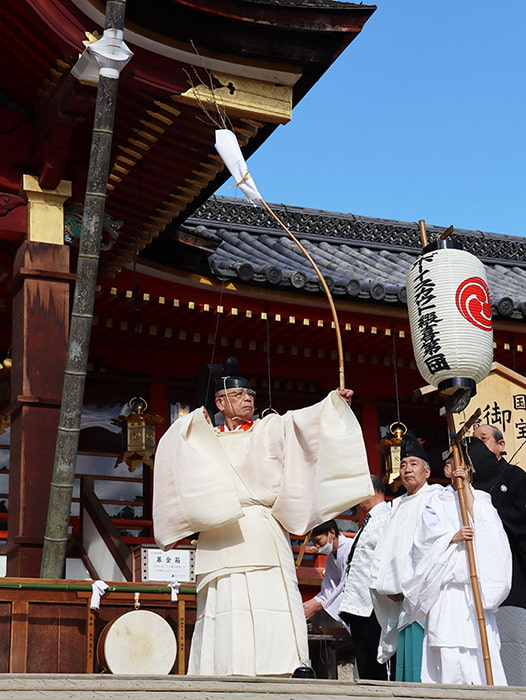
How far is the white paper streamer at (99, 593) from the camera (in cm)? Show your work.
Opposite edges: (102, 581), (90, 609)
True span ≈ 18.6 cm
Span in the image = √((102 − 90)² + (609 − 581)²) = 30 px
Focal length ≈ 1130 px
Depth = focal length × true span / span in the image = 1130 × 18.6 / 30 = 700.6 cm
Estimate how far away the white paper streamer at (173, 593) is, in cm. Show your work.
Opposite edges: (175, 581), (172, 601)
True span ≈ 12.6 cm
Span in the image = √((175 − 172)² + (601 − 581)²) = 20 px
Depth = focal length × true span / span in the image = 1130 × 12.6 / 20 = 711.9 cm
